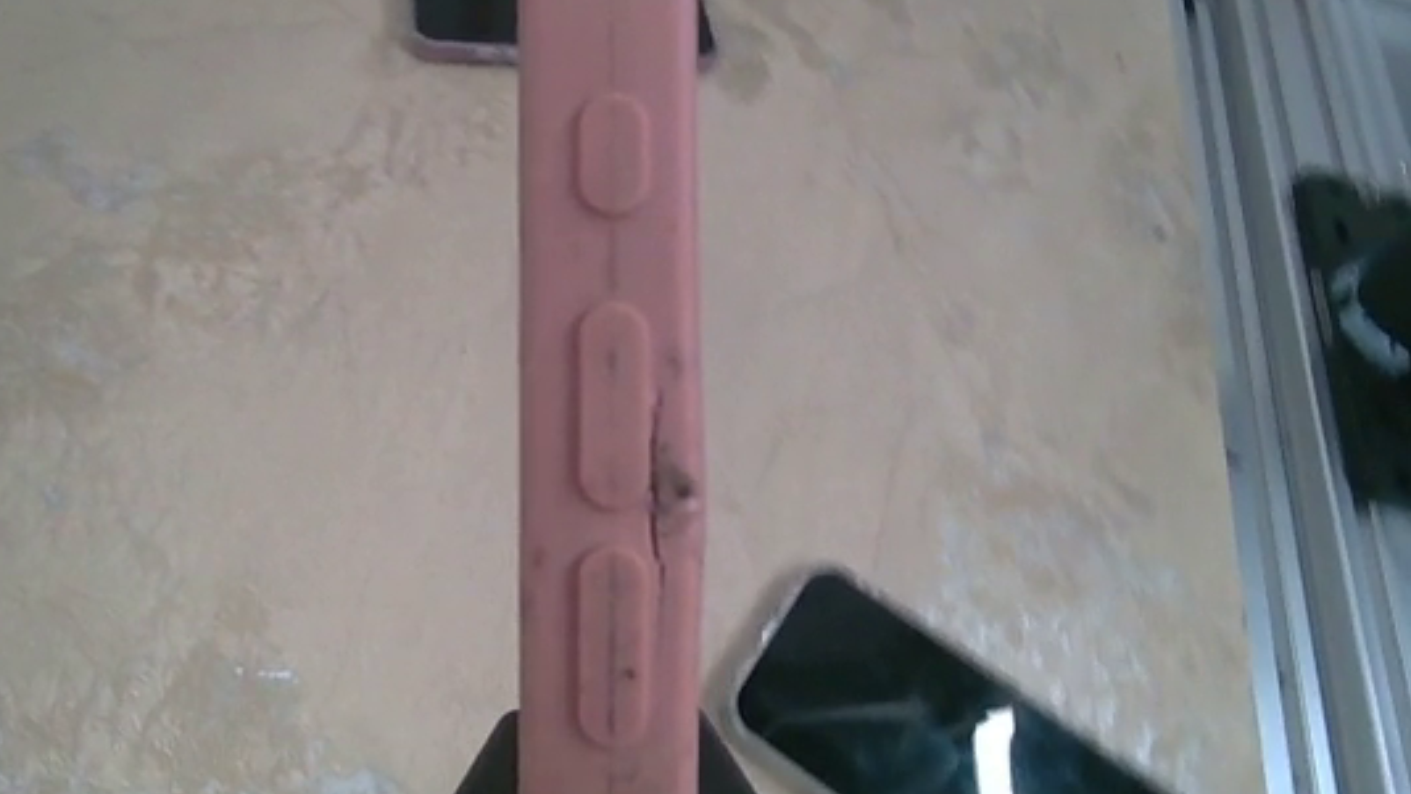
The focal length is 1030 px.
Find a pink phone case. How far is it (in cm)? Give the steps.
Pixel: (613, 447)
Endpoints: (523, 406), (700, 406)
Size in pixels = 700 − 523 = 177 px
True size ≈ 1.0 cm
Depth = focal length × true size ÷ size in pixels = 1030 × 1.0 ÷ 177 = 5.8 cm
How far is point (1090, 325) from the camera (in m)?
0.458
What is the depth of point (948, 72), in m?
0.535
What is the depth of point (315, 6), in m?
0.477
